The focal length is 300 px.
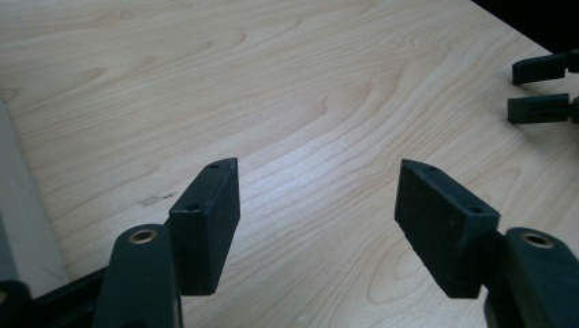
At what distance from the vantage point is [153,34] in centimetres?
23.7

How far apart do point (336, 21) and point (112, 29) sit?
20.5 centimetres

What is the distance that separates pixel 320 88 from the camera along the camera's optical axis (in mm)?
240

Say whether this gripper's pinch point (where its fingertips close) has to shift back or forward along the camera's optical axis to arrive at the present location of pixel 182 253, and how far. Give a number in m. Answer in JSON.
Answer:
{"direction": "back", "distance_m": 0.041}

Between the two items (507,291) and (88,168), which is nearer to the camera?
(507,291)

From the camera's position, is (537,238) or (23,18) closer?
(537,238)

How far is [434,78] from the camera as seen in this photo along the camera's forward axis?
280 millimetres

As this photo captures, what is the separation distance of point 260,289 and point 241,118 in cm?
11.3

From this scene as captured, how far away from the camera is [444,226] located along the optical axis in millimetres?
75

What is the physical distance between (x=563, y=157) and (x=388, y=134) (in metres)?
0.163

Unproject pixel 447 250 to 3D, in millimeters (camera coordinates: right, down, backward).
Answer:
(40, 22, -74)

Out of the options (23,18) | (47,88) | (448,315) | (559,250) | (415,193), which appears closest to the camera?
(559,250)

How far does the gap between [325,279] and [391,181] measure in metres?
0.084

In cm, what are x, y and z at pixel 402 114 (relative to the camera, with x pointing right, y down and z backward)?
(9.3, -4.1, -24.2)

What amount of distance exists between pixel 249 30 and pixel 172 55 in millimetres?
74

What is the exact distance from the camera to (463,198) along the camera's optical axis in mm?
73

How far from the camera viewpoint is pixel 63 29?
22.1 cm

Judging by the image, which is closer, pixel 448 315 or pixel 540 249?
pixel 540 249

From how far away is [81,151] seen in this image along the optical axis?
6.68 inches

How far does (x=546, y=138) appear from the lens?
263 millimetres

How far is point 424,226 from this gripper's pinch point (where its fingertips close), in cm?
4.2

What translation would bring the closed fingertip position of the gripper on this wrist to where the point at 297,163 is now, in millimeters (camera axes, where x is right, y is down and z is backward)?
(-5, -7, -82)

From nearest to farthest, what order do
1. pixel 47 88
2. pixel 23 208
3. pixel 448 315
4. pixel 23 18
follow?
pixel 23 208, pixel 448 315, pixel 47 88, pixel 23 18

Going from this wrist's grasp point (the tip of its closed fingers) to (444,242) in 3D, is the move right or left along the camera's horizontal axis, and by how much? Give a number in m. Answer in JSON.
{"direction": "right", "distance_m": 0.029}

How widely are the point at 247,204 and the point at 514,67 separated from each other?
0.303 metres

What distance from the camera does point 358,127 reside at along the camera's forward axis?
0.733 feet

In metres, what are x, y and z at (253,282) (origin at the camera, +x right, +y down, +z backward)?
(-0.018, 0.060, -0.149)
